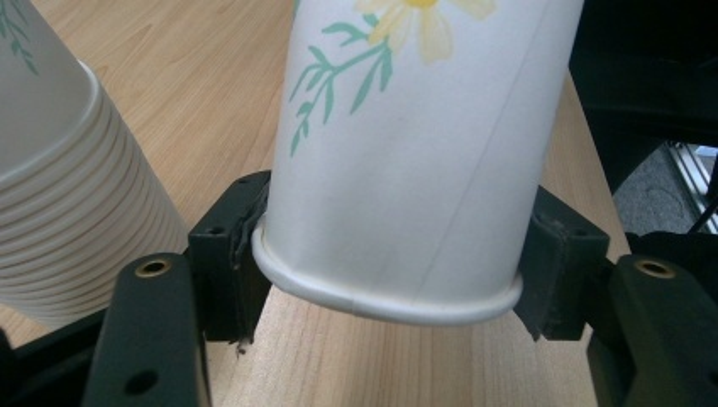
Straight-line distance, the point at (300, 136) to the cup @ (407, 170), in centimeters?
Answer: ~1.9 cm
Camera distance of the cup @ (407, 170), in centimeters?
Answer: Estimated at 5.8 cm.
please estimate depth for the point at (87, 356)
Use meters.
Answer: About 0.062 m from the camera.
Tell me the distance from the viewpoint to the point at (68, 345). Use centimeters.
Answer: Approximately 6.1 cm.
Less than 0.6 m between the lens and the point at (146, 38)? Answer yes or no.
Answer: Yes
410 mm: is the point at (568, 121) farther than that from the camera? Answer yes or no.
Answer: No
